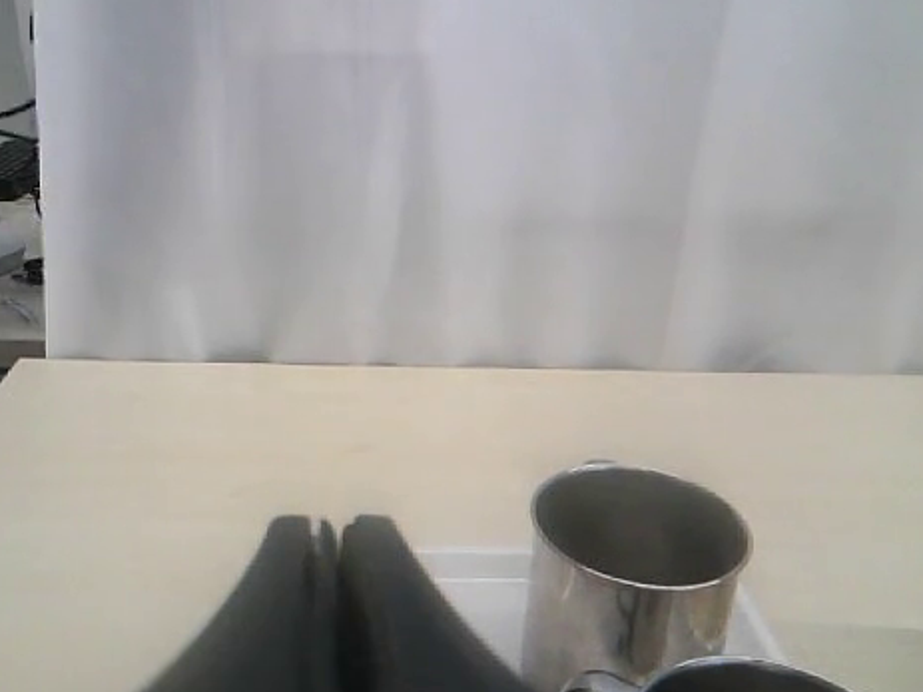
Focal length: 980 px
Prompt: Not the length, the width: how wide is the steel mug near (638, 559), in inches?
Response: 3.0 inches

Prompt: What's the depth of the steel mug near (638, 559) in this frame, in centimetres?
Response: 42.3 centimetres

